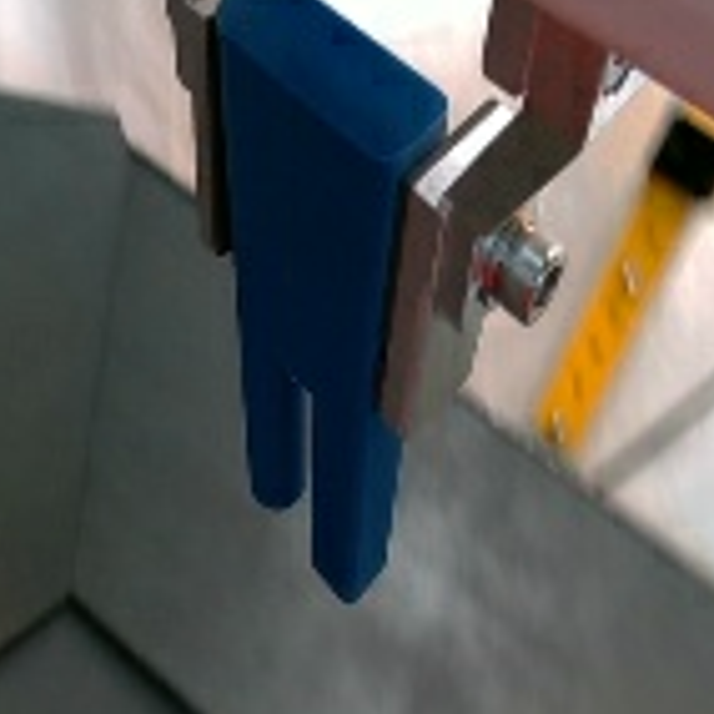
How much farther from the camera is the point at (309, 575) than the point at (269, 354)?
A: 78 centimetres B: 15 centimetres C: 27 centimetres D: 46 centimetres
Answer: C
Guess how far the point at (263, 671) is from the lens.
A: 96 centimetres B: 40 centimetres C: 62 centimetres
Answer: B
Check: the point at (439, 636) nearer than 90 centimetres to camera?
A: Yes B: No
Answer: A
Can you tell how far the point at (610, 565) is from the camera?
A: 44 centimetres B: 25 centimetres
Answer: A
Between the point at (208, 339) and the point at (279, 319), which is nearer the lens?
A: the point at (279, 319) B: the point at (208, 339)
Answer: A
what is distance between the point at (610, 565) and the point at (269, 354)
A: 58 centimetres B: 34 centimetres
Answer: B
